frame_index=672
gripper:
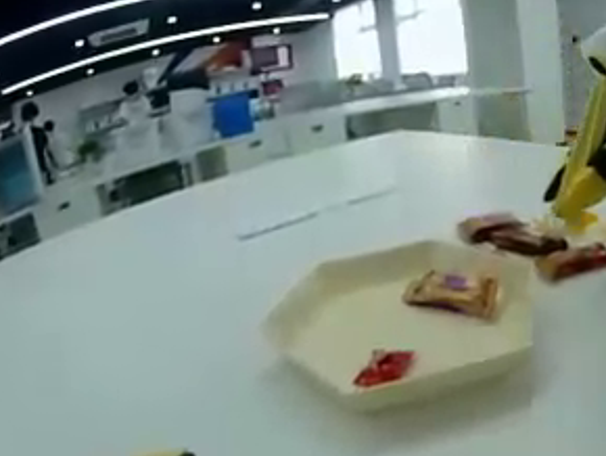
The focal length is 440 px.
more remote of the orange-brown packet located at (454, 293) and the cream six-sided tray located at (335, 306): the cream six-sided tray
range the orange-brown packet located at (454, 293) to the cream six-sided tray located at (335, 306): 11 centimetres
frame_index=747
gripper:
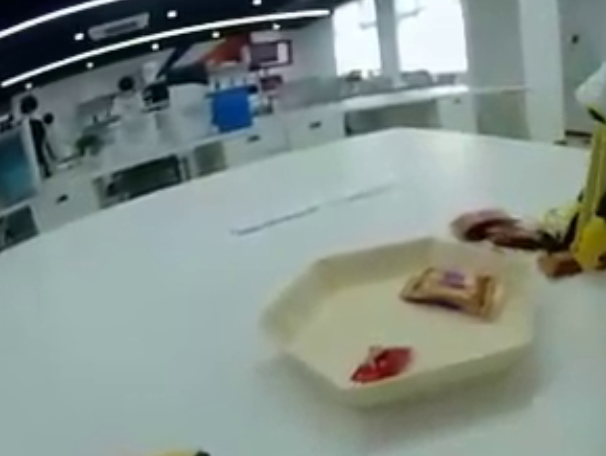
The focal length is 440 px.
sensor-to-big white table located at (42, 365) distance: 40 centimetres
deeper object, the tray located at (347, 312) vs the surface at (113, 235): the surface at (113, 235)
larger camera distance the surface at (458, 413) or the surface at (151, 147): the surface at (151, 147)
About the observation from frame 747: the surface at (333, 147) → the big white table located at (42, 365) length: 101 centimetres
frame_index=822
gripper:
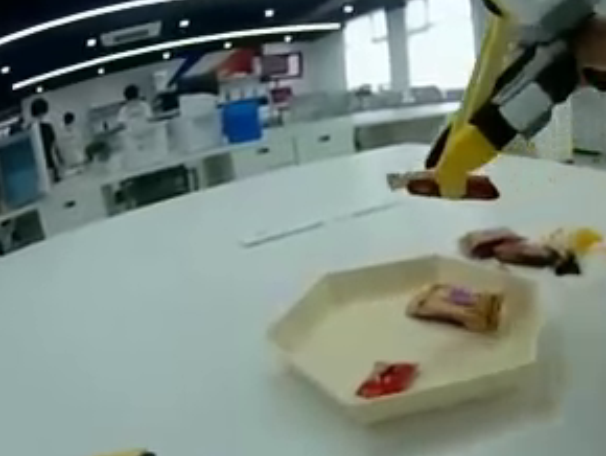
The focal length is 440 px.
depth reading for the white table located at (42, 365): 41 centimetres
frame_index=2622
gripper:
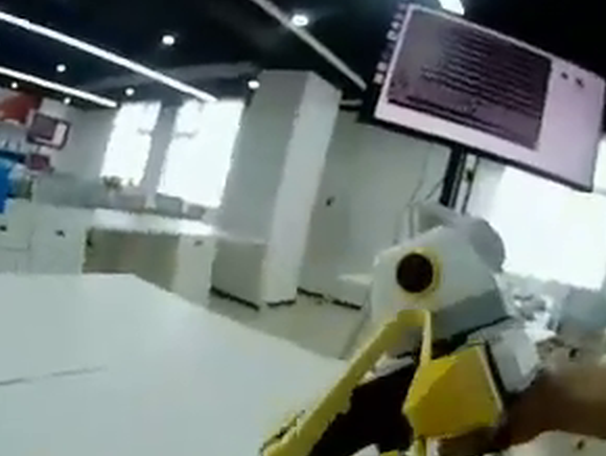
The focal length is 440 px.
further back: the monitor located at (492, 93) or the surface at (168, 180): the surface at (168, 180)
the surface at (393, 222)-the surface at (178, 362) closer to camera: the surface at (178, 362)
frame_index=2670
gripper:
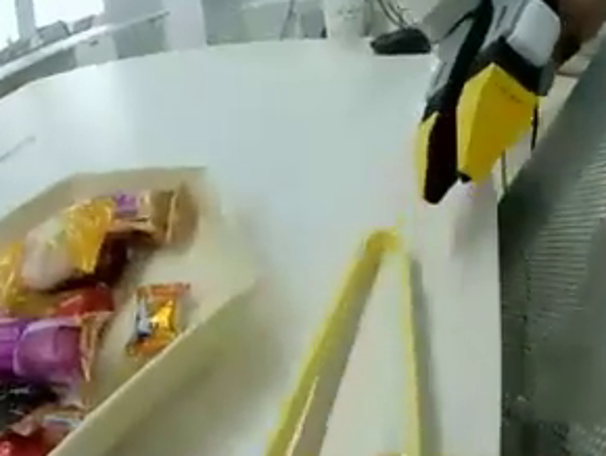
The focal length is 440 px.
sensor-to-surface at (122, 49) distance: 367 centimetres
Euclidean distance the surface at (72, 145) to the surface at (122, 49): 389 centimetres
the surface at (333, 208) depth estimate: 26 centimetres
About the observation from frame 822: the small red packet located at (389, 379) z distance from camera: 28 centimetres
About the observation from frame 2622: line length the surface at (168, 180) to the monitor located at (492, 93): 497 centimetres
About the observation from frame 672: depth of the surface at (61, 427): 31 centimetres
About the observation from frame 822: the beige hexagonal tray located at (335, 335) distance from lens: 36 centimetres
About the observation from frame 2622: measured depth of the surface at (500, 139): 92 centimetres
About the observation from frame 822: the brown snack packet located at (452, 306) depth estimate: 34 centimetres
